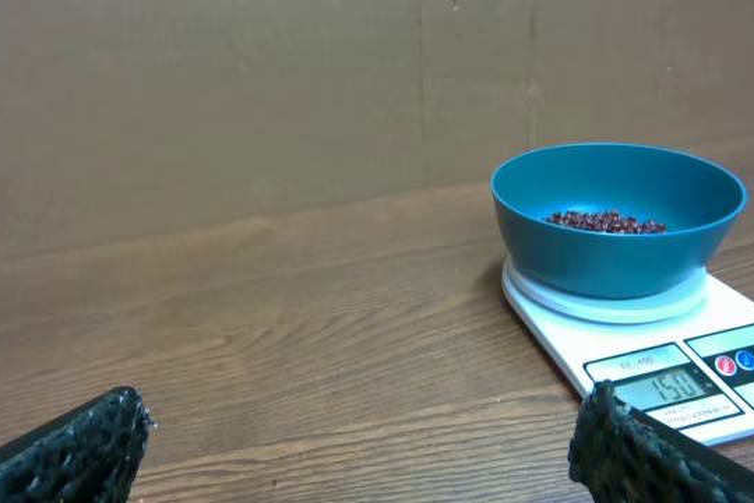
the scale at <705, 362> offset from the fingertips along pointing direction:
15cm
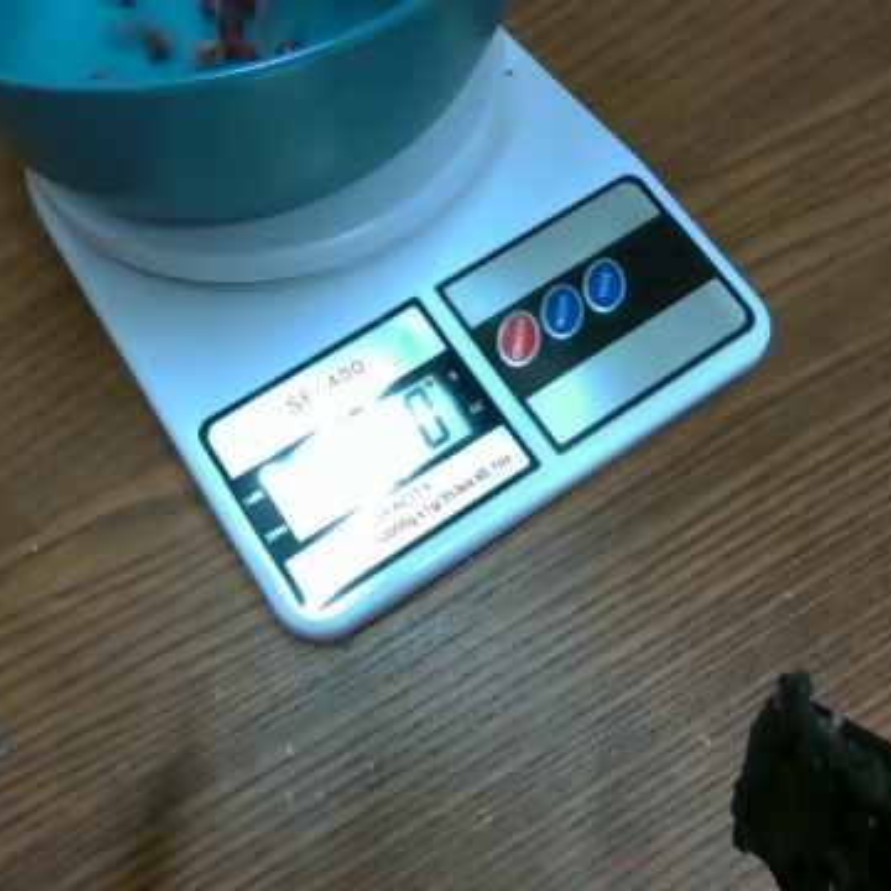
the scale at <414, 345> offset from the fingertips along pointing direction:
13cm
